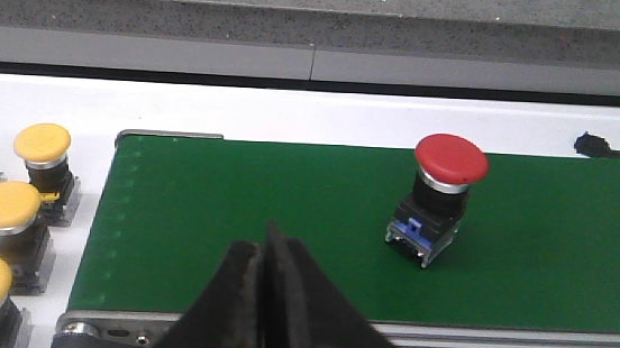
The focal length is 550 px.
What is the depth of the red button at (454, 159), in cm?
29.7
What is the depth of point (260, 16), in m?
0.531
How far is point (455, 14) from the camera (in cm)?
54.1
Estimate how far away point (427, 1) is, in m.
0.561
